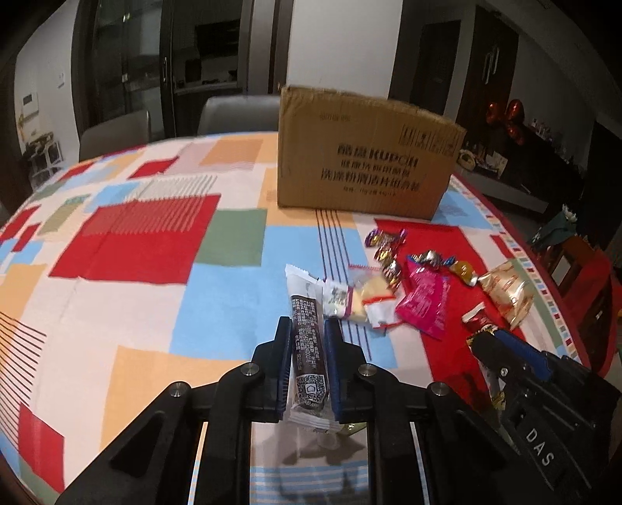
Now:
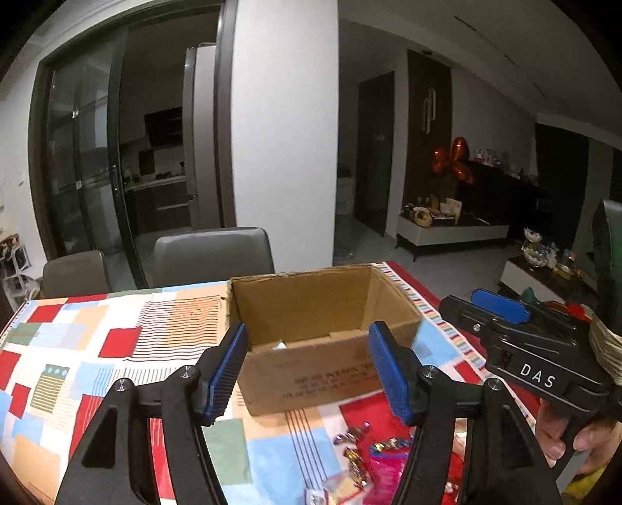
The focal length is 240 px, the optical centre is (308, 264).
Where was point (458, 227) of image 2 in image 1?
[500, 183]
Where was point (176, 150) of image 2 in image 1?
[226, 59]
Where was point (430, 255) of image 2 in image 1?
hidden
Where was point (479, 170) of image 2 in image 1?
[531, 136]
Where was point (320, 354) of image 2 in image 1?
[370, 117]
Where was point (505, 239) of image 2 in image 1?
[542, 215]
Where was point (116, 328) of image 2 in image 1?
[151, 160]
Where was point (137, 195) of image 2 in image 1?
[180, 100]
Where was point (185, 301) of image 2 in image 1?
[228, 141]
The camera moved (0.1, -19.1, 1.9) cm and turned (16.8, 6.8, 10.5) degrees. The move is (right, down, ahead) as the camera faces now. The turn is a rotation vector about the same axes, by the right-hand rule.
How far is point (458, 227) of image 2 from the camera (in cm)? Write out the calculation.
Same point in image 1: (500, 183)
Lens distortion: too large to triangulate
Estimated depth: about 225.8 cm
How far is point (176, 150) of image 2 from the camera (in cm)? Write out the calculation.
Same point in image 1: (226, 59)
Lens distortion: too large to triangulate
Estimated depth: about 282.5 cm
